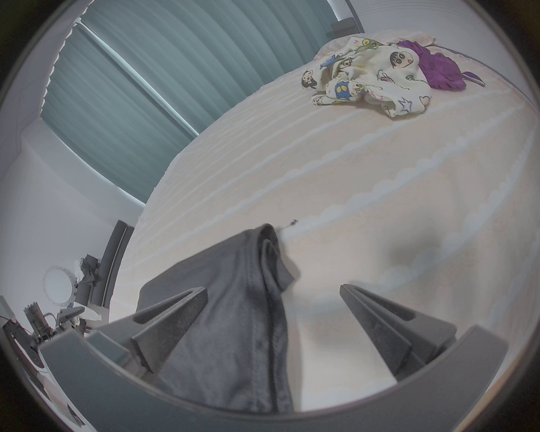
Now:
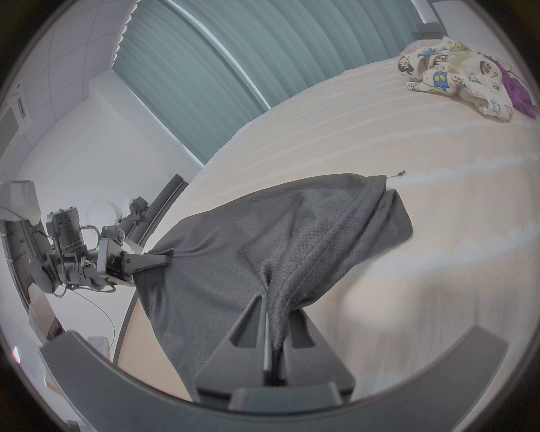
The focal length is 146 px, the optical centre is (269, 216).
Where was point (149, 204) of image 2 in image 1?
[100, 260]
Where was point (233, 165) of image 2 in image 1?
[167, 213]
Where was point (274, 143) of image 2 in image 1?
[198, 187]
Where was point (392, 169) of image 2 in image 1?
[286, 217]
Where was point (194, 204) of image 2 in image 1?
[142, 261]
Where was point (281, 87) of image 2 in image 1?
[205, 111]
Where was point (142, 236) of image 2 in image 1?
[103, 297]
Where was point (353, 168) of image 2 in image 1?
[257, 220]
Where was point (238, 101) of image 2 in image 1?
[165, 132]
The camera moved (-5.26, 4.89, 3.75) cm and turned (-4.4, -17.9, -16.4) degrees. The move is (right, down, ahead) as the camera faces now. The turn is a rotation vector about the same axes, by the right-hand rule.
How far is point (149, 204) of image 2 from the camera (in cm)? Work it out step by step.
Match in image 1: (100, 260)
Lens distortion: too large to triangulate
Depth by eye ≈ 177.0 cm
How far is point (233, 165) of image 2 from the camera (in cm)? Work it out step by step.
Match in image 1: (167, 213)
Lens distortion: too large to triangulate
Depth by eye ≈ 45.9 cm
